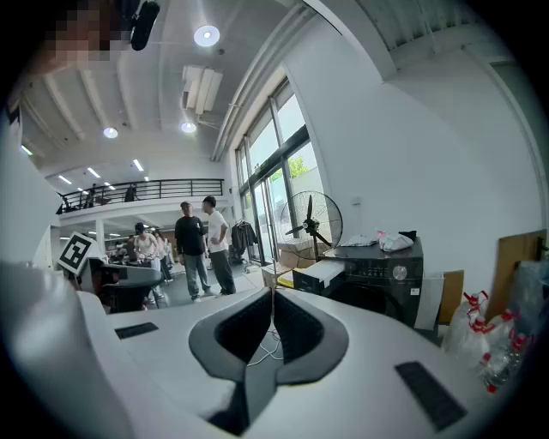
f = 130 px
Between the machine at pixel <390, 276> and the point at <211, 113>, the one more in the foreground is the machine at pixel <390, 276>.
Between the point at <276, 160> and the drawer at pixel <319, 274>, the one more in the foreground is the drawer at pixel <319, 274>.
Between the point at <297, 111> and the point at <195, 183>, the one more in the foreground is the point at <297, 111>.
Between the point at <280, 308> and the point at <267, 158>, the one more in the foreground is the point at <280, 308>.
The distance from the camera to the point at <284, 228> comes out to 279 centimeters.
Taking depth into account, the drawer at pixel <319, 274> and the machine at pixel <390, 276> are 34 centimeters apart.
